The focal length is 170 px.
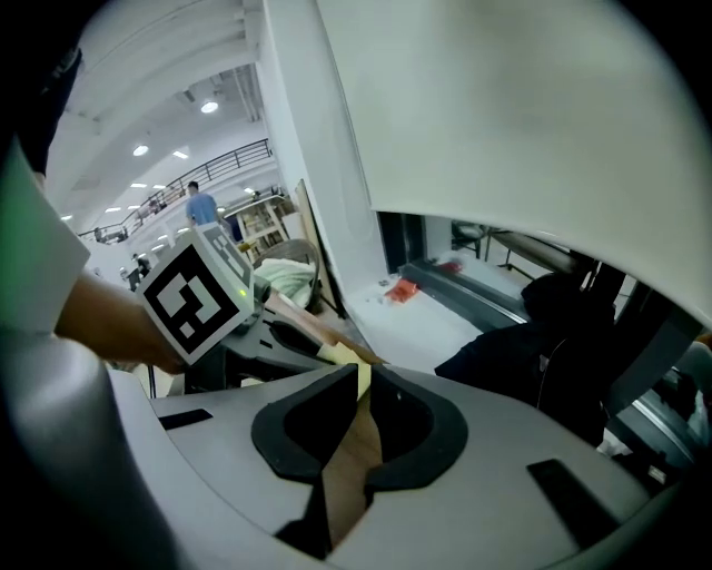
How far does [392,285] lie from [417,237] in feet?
0.953

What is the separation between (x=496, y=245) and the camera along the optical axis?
41.34 inches

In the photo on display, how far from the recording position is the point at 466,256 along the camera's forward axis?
0.903 metres

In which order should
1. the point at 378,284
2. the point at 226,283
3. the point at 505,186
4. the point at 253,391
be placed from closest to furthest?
the point at 253,391
the point at 226,283
the point at 505,186
the point at 378,284

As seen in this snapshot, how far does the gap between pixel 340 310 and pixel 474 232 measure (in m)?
1.148

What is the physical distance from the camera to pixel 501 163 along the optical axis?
0.193 meters

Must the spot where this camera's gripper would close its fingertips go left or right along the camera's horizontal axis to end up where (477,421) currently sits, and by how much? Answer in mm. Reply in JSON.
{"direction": "right", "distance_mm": 50}

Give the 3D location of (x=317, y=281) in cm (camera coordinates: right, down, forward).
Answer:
(-22.8, -0.8, 81.2)

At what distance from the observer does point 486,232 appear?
1020 mm

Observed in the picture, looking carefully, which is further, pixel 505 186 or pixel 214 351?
pixel 505 186

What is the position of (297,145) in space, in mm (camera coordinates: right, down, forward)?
(-260, -538, 526)

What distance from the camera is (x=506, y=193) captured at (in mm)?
212

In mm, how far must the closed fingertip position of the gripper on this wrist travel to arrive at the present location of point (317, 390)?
39

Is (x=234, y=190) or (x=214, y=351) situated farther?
(x=234, y=190)

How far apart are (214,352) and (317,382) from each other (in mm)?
81

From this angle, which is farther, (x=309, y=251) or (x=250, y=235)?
(x=250, y=235)

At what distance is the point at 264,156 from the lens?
4.278 meters

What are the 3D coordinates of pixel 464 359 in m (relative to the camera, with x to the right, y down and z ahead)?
(0.258, 0.197, 0.374)

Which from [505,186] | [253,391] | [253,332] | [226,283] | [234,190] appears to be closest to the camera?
[253,391]

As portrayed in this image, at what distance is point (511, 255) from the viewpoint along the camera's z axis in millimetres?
1099

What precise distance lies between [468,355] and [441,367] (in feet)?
0.277

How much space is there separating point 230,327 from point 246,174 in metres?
6.412

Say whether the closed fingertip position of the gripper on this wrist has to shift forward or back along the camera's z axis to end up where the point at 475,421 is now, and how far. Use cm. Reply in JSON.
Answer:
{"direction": "back", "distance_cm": 6.1}

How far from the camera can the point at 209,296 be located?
8.1 cm

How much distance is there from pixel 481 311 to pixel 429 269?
32.6cm

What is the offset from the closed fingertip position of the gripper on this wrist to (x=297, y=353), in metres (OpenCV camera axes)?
(-0.059, 0.017, 0.047)

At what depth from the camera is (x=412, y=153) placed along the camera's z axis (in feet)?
1.160
